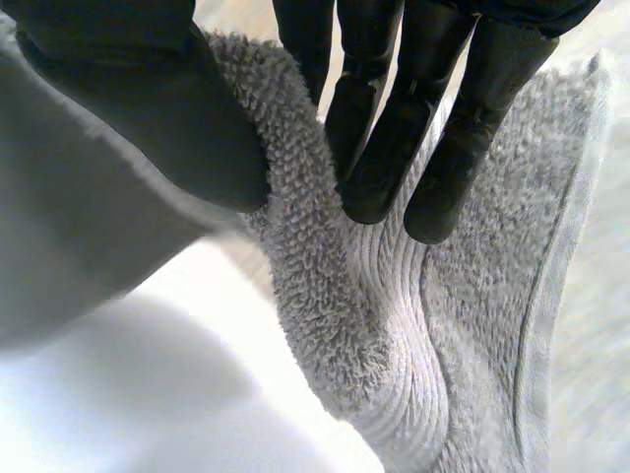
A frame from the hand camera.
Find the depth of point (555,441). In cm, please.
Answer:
53.8 centimetres
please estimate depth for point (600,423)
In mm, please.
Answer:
524 millimetres
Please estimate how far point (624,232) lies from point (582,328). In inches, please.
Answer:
5.8 inches
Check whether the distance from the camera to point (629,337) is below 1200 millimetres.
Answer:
yes
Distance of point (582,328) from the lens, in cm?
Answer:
54.1 centimetres
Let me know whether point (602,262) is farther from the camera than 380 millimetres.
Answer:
yes
